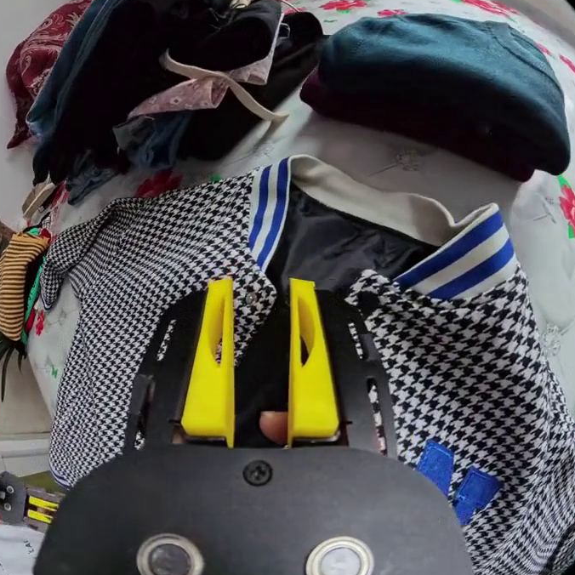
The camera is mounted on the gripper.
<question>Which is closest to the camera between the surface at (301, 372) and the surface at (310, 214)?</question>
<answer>the surface at (301, 372)</answer>
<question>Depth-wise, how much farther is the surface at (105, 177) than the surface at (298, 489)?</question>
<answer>approx. 391 mm</answer>
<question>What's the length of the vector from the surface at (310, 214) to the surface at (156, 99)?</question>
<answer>approx. 233 mm</answer>
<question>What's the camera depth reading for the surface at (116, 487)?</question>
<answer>approx. 33 mm</answer>
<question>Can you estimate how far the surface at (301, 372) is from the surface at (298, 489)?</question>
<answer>approx. 37 mm</answer>
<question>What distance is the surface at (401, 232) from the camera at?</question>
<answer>approx. 200 mm</answer>
